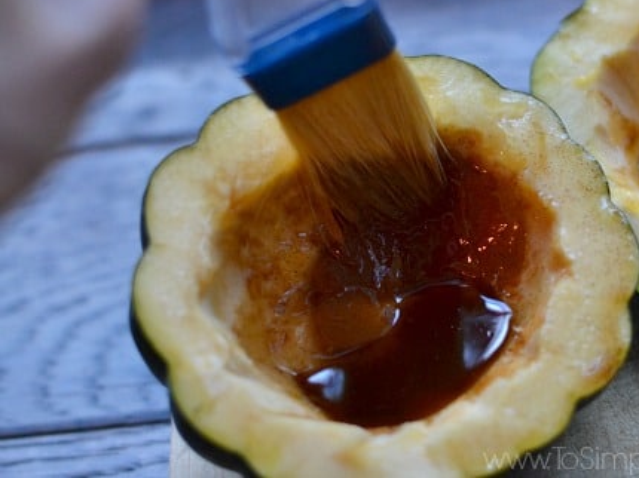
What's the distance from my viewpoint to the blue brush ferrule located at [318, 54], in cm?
40.1 centimeters
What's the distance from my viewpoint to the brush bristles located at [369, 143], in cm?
43.6 centimeters
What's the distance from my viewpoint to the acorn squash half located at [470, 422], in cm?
39.4 centimeters
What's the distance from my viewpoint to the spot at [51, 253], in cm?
52.4 centimeters
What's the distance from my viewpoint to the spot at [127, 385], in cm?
48.9 centimeters
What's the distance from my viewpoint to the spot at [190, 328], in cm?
40.4 centimeters
